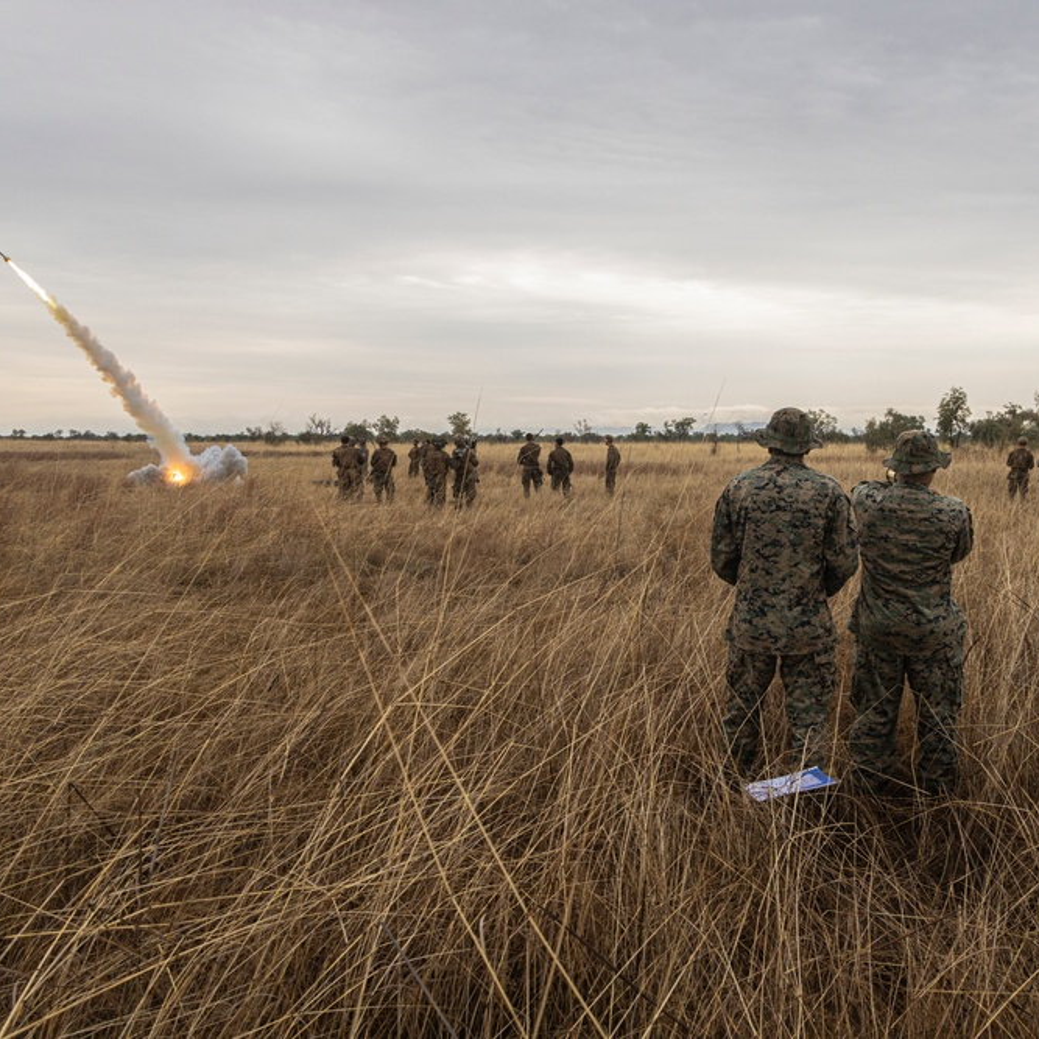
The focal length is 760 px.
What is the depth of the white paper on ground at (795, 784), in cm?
265.4
